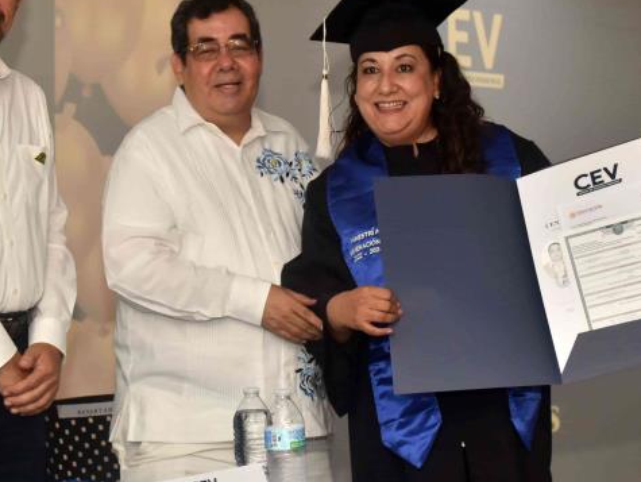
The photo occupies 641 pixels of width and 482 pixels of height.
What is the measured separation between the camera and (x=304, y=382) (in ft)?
10.6

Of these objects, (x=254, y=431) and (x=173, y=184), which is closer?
(x=254, y=431)

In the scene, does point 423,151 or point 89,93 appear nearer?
point 423,151

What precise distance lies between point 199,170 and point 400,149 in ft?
1.71

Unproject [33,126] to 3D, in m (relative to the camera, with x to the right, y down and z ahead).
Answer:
(-0.67, -0.27, 3.20)

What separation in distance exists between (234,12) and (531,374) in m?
1.20

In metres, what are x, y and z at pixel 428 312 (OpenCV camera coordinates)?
(0.21, 0.14, 2.74)

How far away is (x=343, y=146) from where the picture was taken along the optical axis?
10.4 ft

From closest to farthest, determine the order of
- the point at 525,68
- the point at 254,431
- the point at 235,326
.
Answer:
the point at 254,431 < the point at 235,326 < the point at 525,68

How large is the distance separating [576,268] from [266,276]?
2.69 ft

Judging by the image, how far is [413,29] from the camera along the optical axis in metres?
3.03

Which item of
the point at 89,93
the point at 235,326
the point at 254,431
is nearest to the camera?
the point at 254,431

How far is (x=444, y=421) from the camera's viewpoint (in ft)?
9.36

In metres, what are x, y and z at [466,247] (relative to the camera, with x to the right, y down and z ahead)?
(0.29, 0.01, 2.76)

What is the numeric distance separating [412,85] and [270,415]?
2.52 ft

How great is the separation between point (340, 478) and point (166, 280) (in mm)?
2539

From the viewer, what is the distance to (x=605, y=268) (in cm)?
270

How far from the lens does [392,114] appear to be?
9.76ft

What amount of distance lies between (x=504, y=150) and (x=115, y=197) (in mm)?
926

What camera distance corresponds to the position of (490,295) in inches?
109

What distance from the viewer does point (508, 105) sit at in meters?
6.44

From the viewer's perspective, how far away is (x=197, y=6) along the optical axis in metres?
3.36
